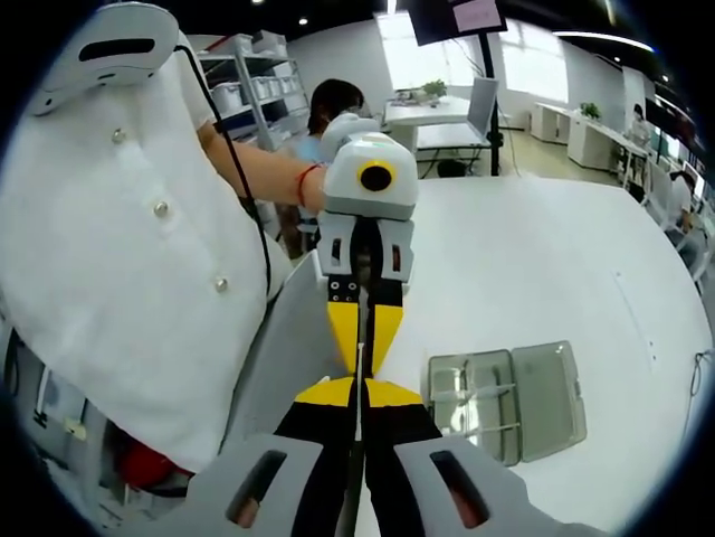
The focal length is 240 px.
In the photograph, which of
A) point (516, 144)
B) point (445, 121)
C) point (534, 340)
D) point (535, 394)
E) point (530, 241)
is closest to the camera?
point (535, 394)

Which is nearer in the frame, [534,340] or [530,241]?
[534,340]

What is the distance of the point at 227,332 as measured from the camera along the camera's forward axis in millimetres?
188

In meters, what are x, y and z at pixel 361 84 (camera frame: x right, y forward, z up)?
(0.058, 3.317, 3.458)

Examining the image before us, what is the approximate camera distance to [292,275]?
0.310m

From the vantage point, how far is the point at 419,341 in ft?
1.174

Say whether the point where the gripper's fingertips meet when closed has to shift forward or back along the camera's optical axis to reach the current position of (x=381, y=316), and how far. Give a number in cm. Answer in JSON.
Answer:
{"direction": "forward", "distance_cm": 3.4}

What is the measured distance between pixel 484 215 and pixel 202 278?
24.02 inches

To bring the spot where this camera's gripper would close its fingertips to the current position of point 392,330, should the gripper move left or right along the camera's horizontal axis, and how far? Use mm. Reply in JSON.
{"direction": "right", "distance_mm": 19}

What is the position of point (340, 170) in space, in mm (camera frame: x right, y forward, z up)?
(-13, 164, 76)

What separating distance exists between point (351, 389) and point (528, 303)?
0.396m

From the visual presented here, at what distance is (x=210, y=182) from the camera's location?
7.40 inches

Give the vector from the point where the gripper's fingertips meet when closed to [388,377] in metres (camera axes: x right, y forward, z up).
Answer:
(0.041, 0.203, -0.095)

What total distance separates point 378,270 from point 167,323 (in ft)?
0.561

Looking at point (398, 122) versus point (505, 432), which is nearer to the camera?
point (505, 432)

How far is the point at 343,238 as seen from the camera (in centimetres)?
18.8

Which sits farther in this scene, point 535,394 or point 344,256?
point 535,394

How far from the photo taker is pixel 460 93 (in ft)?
10.194

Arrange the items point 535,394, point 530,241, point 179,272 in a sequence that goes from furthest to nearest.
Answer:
1. point 530,241
2. point 535,394
3. point 179,272

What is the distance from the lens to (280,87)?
6.436ft

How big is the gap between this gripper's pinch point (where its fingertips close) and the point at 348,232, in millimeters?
117

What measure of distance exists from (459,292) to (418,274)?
91 millimetres

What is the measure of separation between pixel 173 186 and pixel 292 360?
236 millimetres

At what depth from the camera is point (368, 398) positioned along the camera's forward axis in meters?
0.092

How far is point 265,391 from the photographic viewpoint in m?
0.229

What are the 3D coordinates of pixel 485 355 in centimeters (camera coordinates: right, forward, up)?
(17.1, 27.1, -11.0)

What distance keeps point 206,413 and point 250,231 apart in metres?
0.196
